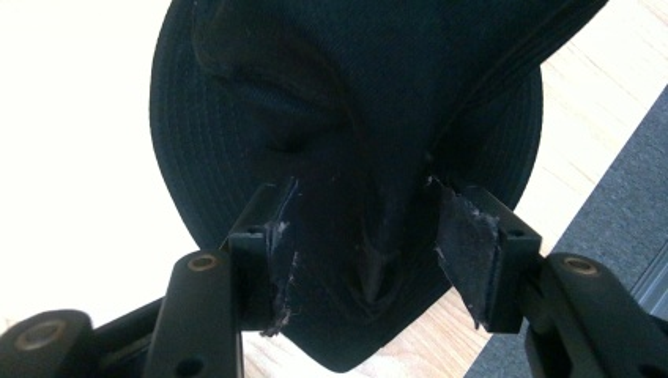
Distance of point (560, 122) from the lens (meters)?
0.232 meters.
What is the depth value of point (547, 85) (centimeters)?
23.2 centimeters.
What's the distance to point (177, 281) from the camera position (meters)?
0.065 meters.
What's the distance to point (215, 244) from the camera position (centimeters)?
20.5 centimeters.
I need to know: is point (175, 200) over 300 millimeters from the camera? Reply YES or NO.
NO.
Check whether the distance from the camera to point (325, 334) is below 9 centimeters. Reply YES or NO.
NO.
